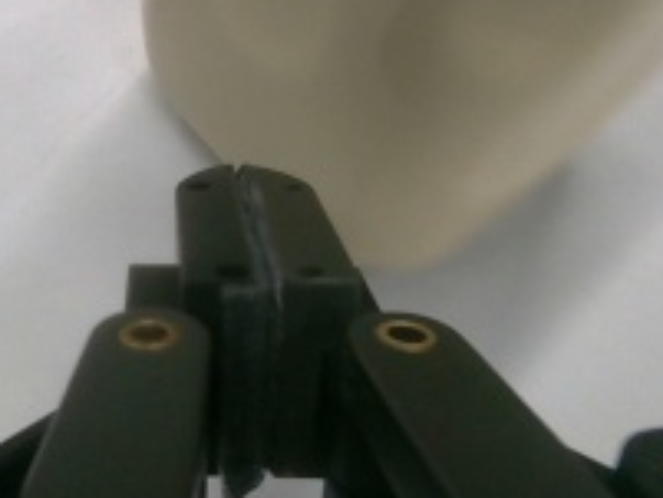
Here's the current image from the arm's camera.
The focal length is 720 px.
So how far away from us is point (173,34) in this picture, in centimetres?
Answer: That's 13.2 cm.
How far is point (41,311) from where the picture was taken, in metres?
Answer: 0.133 m from the camera.
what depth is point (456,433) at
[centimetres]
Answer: About 6.8 cm.
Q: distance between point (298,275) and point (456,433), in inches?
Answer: 1.1 in or so.
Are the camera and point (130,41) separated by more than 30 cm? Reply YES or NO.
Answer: NO
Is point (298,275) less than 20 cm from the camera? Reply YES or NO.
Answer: YES
